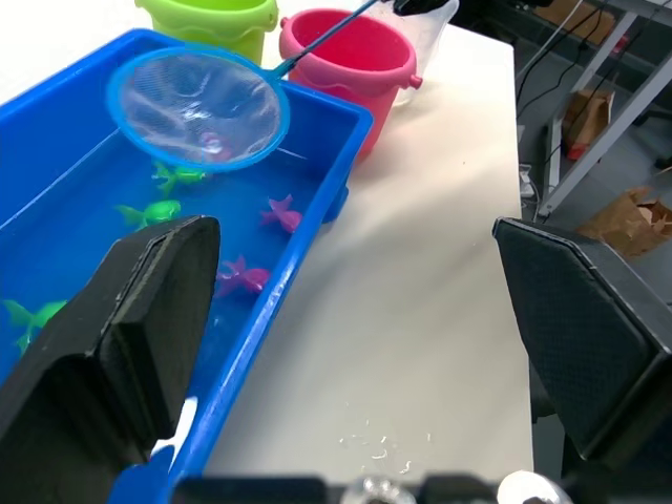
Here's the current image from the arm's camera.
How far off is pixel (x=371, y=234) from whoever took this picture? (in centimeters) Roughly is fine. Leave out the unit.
31
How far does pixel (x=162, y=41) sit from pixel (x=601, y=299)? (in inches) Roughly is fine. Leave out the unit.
12
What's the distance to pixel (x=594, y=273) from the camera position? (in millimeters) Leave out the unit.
65
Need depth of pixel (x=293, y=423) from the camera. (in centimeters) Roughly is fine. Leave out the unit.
21
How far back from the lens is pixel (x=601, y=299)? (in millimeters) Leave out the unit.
63
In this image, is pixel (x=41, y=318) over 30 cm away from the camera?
No
